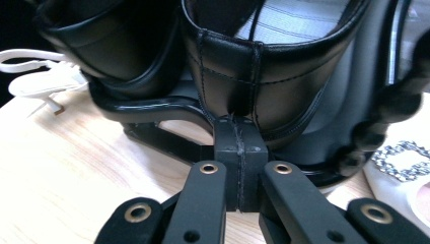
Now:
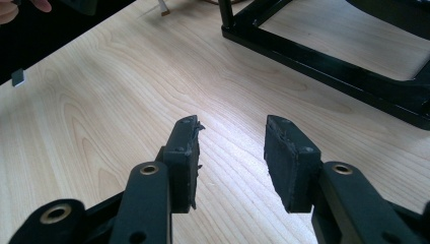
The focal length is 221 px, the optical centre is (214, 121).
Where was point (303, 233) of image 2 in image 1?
out of view
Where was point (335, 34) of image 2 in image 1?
hidden
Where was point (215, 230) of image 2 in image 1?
out of view
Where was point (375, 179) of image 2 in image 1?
out of view
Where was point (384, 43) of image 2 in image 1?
hidden
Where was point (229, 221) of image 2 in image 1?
out of view
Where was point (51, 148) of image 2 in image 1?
out of view
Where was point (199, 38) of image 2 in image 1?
[102, 142]
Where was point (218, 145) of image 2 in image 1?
out of view
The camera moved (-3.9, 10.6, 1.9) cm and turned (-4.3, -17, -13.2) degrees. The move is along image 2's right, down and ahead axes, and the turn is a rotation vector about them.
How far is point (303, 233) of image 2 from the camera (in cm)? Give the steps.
In image 1: out of view, so can't triangulate
Depth ≈ 16.5 cm
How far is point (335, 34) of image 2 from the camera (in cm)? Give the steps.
In image 1: hidden, so can't triangulate
Depth ≈ 27.5 cm
